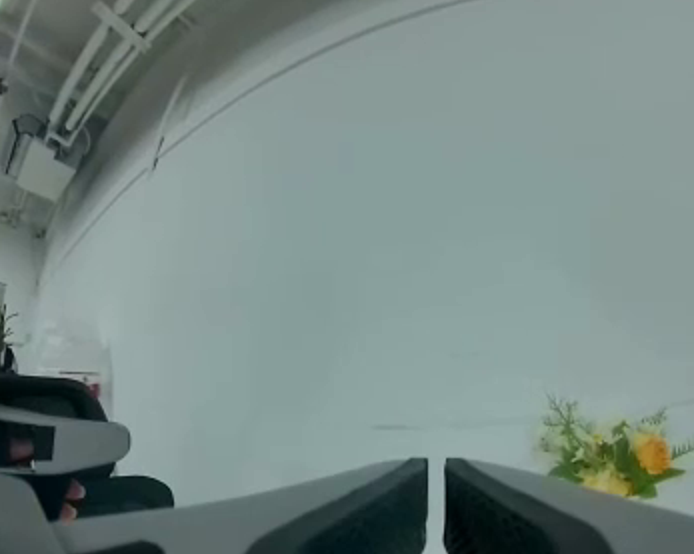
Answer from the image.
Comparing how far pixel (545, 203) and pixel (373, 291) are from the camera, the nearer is pixel (545, 203).
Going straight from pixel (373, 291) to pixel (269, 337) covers 10.7 inches.
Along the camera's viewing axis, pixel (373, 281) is 22.4 inches out.
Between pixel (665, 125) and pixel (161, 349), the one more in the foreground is pixel (665, 125).
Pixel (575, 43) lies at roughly 19.0 inches from the camera.
